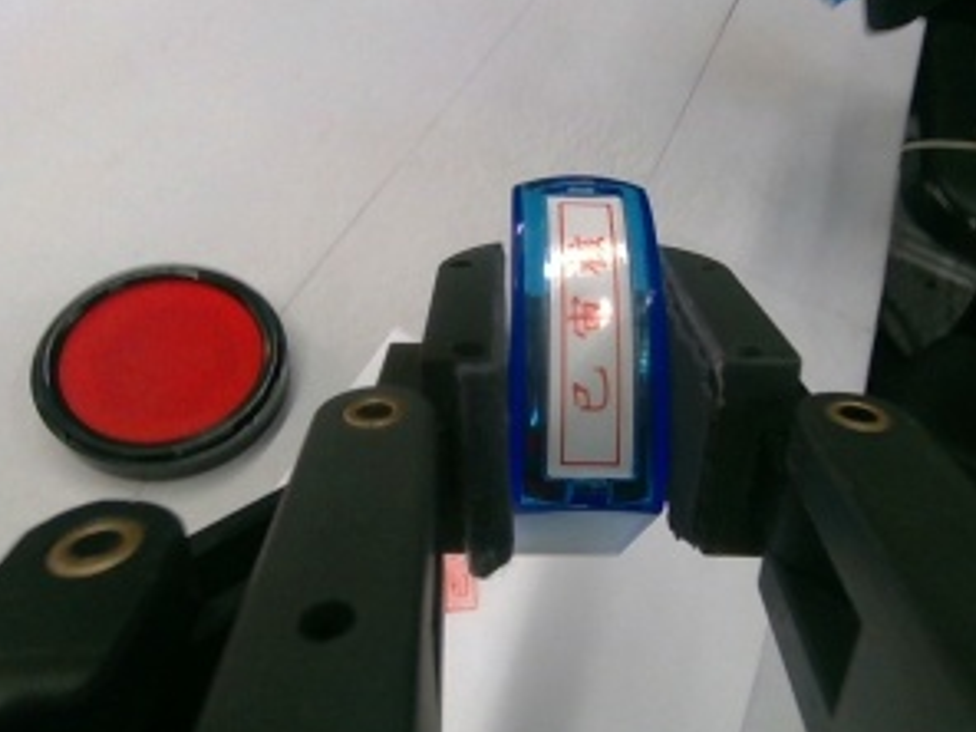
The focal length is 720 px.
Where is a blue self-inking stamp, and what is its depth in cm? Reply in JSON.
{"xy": [588, 354], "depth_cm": 9.7}
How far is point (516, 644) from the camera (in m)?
0.20
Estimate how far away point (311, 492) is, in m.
0.07
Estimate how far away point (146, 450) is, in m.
0.19
